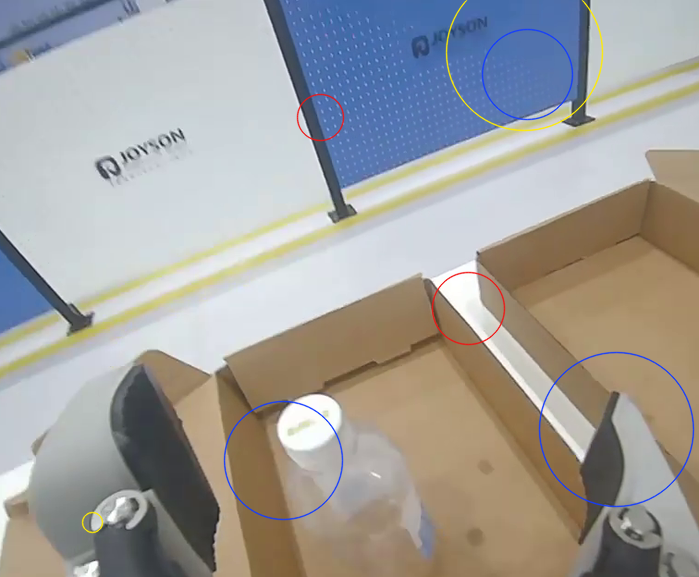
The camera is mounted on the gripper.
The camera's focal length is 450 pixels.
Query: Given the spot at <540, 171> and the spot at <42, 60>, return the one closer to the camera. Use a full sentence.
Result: Between the spot at <540, 171> and the spot at <42, 60>, the one that comes first in depth is the spot at <42, 60>.
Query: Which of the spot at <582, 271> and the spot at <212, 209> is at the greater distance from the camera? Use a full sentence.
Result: For the spot at <582, 271> versus the spot at <212, 209>, the deeper object is the spot at <212, 209>.
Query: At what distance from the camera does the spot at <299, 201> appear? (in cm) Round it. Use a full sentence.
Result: The spot at <299, 201> appears at a camera distance of 246 cm.
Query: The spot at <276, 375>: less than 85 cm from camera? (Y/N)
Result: Y
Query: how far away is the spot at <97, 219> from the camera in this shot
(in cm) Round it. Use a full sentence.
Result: Along the camera's viewing axis, the spot at <97, 219> is 220 cm out.
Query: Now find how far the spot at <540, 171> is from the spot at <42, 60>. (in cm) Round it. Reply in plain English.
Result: Straight-line distance, the spot at <42, 60> to the spot at <540, 171>: 218 cm.
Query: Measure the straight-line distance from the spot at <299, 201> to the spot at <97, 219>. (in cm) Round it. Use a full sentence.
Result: The actual distance between the spot at <299, 201> and the spot at <97, 219> is close to 96 cm.
